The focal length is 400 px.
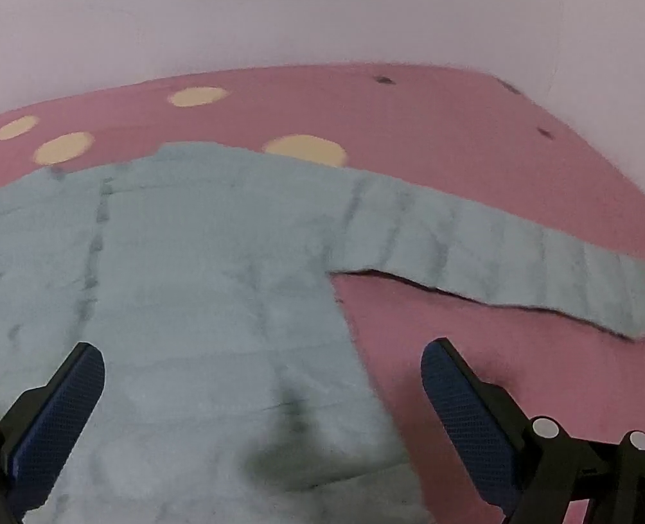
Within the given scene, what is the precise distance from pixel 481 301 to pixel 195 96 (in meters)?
0.595

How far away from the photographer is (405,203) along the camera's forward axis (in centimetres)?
40.3

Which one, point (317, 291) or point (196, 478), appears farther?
point (317, 291)

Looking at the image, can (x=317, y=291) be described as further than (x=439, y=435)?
Yes

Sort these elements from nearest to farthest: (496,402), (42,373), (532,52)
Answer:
(496,402) → (42,373) → (532,52)

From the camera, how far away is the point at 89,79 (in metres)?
0.680

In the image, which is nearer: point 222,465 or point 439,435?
point 222,465

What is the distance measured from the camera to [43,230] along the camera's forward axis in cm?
31.5

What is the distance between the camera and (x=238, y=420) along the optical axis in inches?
8.95

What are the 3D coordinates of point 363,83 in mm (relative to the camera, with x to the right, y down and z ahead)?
(91, -352, 719)

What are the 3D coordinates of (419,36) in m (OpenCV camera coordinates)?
(0.251, -0.532, 0.811)

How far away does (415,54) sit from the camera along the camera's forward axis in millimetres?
842

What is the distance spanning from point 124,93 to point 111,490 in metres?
0.733

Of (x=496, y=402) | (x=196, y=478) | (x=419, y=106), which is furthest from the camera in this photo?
(x=419, y=106)

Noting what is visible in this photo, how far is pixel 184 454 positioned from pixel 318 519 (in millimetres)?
88

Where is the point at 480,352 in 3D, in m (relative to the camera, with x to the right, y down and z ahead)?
(0.131, 0.074, 0.297)

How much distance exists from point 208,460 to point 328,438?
7.4cm

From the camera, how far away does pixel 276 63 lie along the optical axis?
2.569 feet

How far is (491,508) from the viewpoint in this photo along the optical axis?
20.0 centimetres

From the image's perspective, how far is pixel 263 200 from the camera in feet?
1.225

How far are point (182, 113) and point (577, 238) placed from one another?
61.0 centimetres

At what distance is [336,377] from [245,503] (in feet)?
0.346

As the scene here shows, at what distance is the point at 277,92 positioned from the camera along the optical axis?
0.659 m
